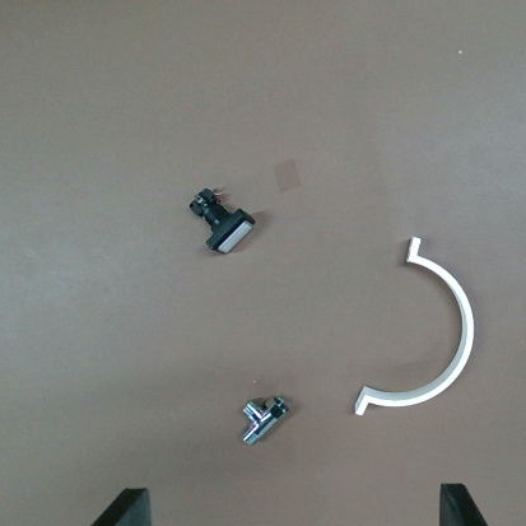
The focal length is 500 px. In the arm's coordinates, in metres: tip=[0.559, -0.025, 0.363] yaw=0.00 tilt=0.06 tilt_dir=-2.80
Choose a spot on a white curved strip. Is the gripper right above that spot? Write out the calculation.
White curved strip: at (380, 398)
Where the gripper would land: (339, 331)
Error right in the picture ≈ 0.042 m
Error up in the picture ≈ -0.068 m
Picture right, in the arm's axes = (cos(yaw), sin(yaw)) = (cos(0.00), sin(0.00)) = (1.000, 0.000)
Picture up, in the arm's axes = (-sin(yaw), cos(yaw)) = (0.000, 1.000)
Move = error right · picture right + error up · picture up = 0.042 · (1.000, 0.000) + (-0.068) · (0.000, 1.000) = (0.042, -0.068) m
New position = tip + move = (0.559, -0.025) + (0.042, -0.068) = (0.601, -0.093) m
Distance to move = √(0.042² + (-0.068)²) = 0.080 m
Lined up (within 0.02 m)? 0.080 ≥ 0.02, so no
